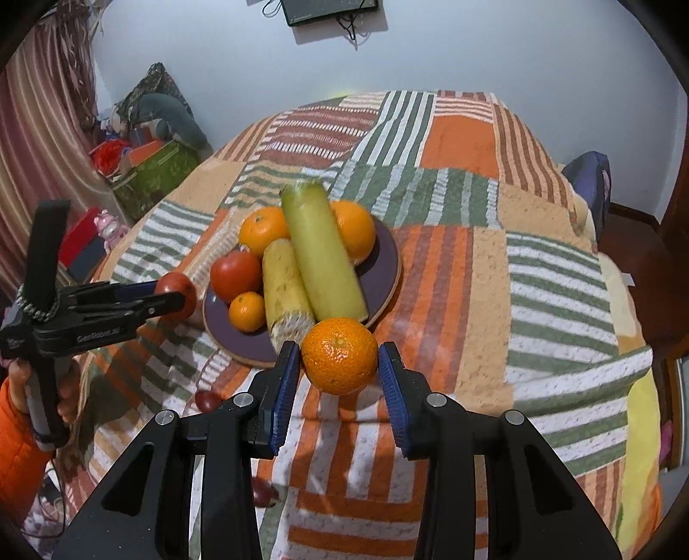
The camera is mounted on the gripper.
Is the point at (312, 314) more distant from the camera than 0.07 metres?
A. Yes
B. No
A
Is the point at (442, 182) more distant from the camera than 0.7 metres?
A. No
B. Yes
A
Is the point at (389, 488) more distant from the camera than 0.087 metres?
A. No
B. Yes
B
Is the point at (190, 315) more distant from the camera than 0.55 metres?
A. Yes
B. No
B
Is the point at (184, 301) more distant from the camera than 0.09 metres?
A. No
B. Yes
B
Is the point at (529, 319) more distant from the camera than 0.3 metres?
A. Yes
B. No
B
